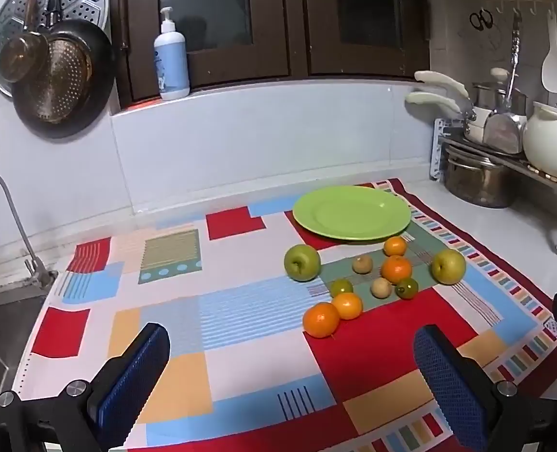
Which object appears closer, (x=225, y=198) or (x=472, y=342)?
(x=472, y=342)

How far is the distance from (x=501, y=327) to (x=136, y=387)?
380 mm

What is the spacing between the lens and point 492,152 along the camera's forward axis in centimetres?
48.7

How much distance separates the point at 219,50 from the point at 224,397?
1.970ft

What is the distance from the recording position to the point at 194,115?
0.512 meters

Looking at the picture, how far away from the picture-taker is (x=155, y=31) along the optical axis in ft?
1.532

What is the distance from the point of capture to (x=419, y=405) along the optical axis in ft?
0.704

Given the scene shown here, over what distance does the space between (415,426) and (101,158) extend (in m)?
0.629

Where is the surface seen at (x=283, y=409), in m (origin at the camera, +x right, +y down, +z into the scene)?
(0.003, 0.167, 0.234)

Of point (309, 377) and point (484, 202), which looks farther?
point (484, 202)

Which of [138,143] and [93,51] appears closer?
[93,51]

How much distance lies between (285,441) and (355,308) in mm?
167

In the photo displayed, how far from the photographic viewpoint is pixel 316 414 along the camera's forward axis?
22.6cm

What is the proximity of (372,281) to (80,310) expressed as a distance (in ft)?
1.431

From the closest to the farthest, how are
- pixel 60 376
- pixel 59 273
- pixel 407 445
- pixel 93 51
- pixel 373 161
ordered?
pixel 407 445, pixel 60 376, pixel 93 51, pixel 59 273, pixel 373 161

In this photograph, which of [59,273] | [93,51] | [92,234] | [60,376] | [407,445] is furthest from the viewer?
[92,234]

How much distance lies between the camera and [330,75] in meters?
0.607

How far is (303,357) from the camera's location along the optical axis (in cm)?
28.6

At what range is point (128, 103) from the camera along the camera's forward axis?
0.518 m

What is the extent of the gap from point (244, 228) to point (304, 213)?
0.114 metres

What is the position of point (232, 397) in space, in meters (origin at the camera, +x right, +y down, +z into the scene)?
(-0.046, 0.164, 0.248)

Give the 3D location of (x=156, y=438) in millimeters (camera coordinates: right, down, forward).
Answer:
(-116, 194, 205)

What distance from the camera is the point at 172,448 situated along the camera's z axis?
0.197 meters
